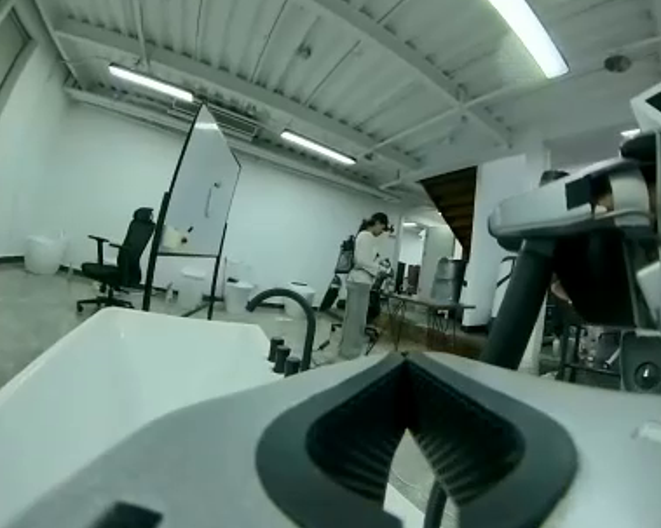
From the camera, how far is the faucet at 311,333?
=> Approx. 0.78 m.
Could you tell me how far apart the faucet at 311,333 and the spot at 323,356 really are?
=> Approx. 2.24 m.
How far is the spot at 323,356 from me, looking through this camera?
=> Approx. 2.87 m.
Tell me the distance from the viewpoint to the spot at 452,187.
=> Approx. 4.13 m.
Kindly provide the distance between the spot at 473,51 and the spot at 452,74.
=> Approx. 0.36 m.
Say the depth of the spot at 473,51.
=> Approx. 1.61 m.
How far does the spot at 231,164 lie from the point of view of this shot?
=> Approx. 2.28 m.
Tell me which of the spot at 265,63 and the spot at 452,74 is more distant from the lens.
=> The spot at 265,63.
